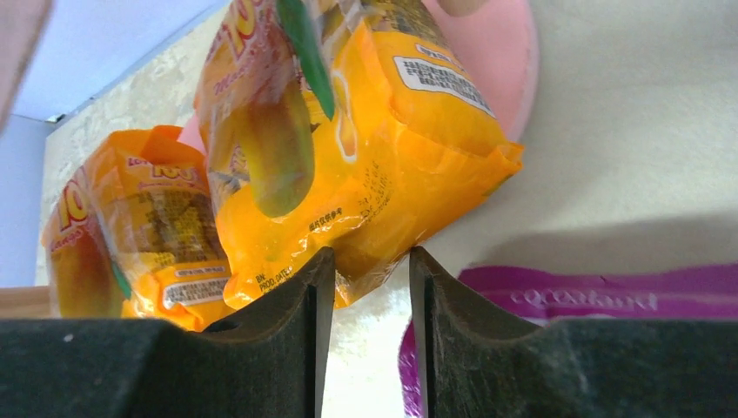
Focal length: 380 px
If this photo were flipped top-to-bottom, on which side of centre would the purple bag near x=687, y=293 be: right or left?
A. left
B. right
B. right
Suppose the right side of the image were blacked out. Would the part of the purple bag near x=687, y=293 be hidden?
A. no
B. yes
B. yes
